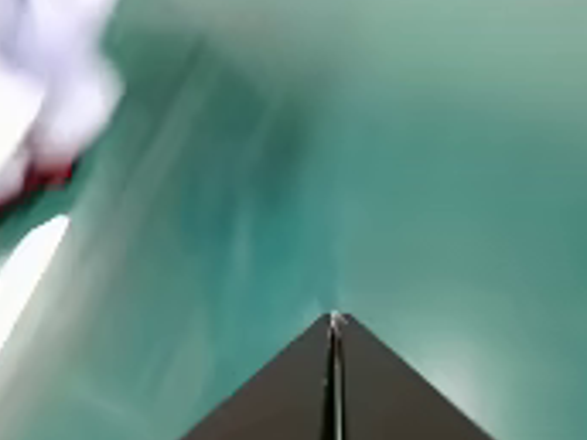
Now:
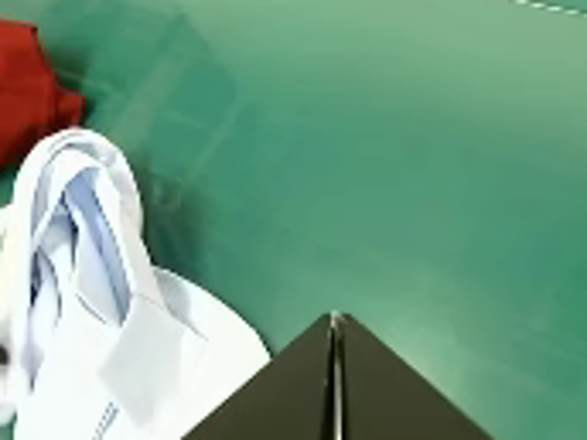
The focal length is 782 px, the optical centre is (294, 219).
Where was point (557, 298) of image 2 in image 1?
[582, 304]
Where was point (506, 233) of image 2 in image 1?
[522, 237]
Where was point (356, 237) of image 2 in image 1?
[363, 252]
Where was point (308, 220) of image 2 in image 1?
[313, 238]
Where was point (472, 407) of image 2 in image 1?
[498, 429]
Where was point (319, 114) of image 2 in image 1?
[317, 126]
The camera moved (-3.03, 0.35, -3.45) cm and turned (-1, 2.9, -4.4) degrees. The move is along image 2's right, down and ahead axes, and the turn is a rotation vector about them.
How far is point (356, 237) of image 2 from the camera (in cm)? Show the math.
Same point in image 1: (363, 252)
Lens distortion: small
Corrected for the turn = (363, 252) rotated by (1, -2.9, 4.4) degrees = (321, 242)
Parallax in x = 321 - 356 = -35 px
Pixels from centre = 321 - 294 = 27 px
Depth = (focal length * move right - pixels from centre * move ahead) / parallax = (782 * (-3.03) - 27 * (-3.45)) / (-35) = (-2369.46 - (-93.15)) / (-35) = -2276.31 / (-35) = 65.0 cm
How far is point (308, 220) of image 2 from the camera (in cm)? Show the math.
Same point in image 1: (313, 238)
Lens distortion: small
Corrected for the turn = (313, 238) rotated by (1, -2.9, 4.4) degrees = (272, 224)
Parallax in x = 272 - 308 = -36 px
Pixels from centre = 272 - 294 = -22 px
Depth = (focal length * move right - pixels from centre * move ahead) / parallax = (782 * (-3.03) - (-22) * (-3.45)) / (-36) = (-2369.46 - 75.9) / (-36) = -2445.36 / (-36) = 67.9 cm
